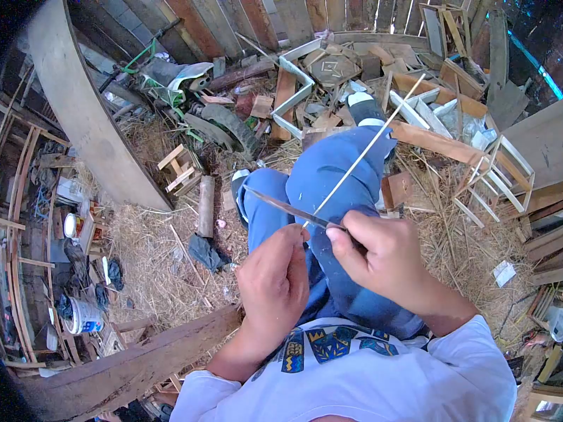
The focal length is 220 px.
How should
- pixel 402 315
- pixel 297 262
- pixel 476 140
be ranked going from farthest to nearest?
pixel 476 140 → pixel 402 315 → pixel 297 262

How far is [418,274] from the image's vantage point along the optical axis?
0.663ft

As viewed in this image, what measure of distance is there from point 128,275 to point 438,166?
1.889m

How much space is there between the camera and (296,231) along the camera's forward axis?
0.208 metres

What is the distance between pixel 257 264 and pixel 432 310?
243 mm

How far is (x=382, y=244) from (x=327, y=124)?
91.4 centimetres

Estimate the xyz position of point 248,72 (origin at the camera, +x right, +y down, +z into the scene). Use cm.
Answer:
(-22.7, -86.9, 114.9)

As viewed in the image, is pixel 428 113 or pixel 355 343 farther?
pixel 428 113

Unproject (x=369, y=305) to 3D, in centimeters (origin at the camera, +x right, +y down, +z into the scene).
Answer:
(14.2, 15.6, 31.2)

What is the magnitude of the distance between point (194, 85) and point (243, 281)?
0.803 meters

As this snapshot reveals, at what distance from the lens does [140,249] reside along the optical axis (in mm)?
1126

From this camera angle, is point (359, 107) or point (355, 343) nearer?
point (355, 343)

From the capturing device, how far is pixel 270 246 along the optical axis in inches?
7.85

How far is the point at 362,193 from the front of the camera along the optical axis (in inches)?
12.01

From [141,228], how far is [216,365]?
112.1 cm

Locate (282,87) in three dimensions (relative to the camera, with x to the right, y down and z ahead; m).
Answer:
(-0.008, -0.675, 1.047)

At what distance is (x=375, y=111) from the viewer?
63.9 cm

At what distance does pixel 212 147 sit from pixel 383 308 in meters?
1.200

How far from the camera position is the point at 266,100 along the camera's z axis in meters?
1.097

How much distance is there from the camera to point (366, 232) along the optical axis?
197mm

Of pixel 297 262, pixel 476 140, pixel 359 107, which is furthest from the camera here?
pixel 476 140

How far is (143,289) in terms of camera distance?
1.072 metres
